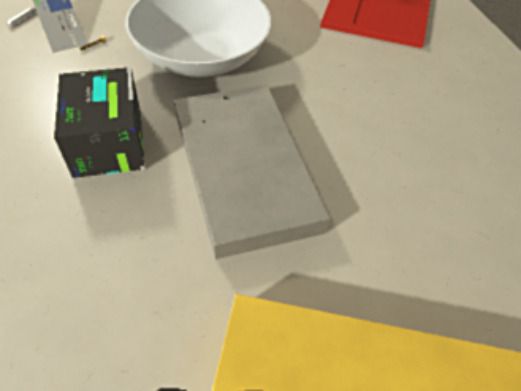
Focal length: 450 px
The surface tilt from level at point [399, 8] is 0 degrees.
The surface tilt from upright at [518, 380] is 90 degrees.
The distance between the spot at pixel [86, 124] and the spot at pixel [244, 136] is 151 millimetres.
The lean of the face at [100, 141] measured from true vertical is 0 degrees.
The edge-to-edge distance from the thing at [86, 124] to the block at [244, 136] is 38 millimetres.
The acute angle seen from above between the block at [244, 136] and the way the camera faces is 21 degrees.
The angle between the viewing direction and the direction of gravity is 37 degrees.
